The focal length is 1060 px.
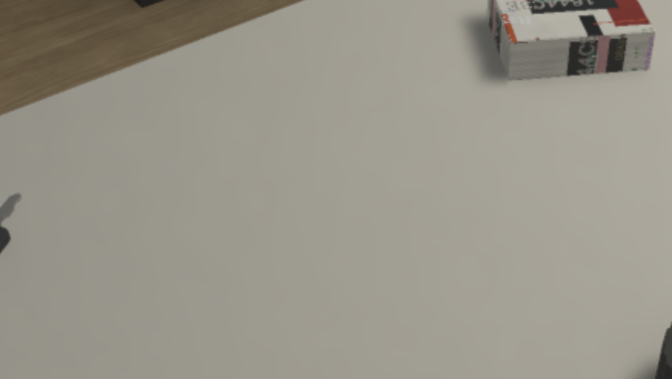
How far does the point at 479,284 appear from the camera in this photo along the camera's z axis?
0.503m

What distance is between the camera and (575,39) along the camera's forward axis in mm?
608

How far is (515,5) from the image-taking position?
25.01 inches

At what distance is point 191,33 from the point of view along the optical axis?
2186mm

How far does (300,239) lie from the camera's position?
20.99 inches

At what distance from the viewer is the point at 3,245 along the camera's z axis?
0.540m

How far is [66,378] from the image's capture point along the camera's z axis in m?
0.477

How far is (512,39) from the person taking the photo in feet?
1.993

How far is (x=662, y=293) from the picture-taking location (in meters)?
0.491

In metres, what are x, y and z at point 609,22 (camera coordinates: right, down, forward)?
(0.163, -0.100, 0.617)

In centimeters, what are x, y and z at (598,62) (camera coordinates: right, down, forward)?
(15.8, -7.6, 62.0)
